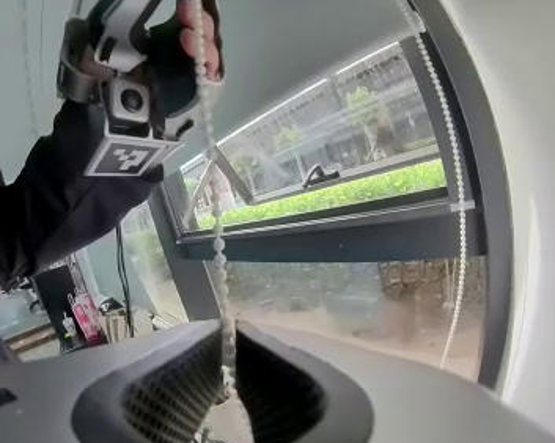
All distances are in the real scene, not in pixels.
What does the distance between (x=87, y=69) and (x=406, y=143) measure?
2.262 ft

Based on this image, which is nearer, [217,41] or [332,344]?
[332,344]

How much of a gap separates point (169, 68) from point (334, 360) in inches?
7.62

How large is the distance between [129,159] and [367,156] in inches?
25.97

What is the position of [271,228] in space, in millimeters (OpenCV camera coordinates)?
(-13, 15, 509)

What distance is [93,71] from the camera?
0.400 ft

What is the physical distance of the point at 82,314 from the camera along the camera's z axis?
4.554 ft

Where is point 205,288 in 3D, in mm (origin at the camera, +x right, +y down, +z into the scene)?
(-268, 259, 861)

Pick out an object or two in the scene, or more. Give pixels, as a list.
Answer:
- chain (219, 244)

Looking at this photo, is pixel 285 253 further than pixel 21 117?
No

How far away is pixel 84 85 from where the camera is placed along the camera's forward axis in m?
0.123

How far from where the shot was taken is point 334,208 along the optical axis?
1.417 ft

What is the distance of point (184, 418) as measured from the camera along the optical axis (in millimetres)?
72

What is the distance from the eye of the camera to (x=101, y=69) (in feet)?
0.407

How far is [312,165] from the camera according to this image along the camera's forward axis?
791 millimetres

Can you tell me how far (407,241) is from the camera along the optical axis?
0.353 meters

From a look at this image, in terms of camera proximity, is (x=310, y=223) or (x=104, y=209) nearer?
(x=104, y=209)

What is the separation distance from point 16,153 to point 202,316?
4108mm
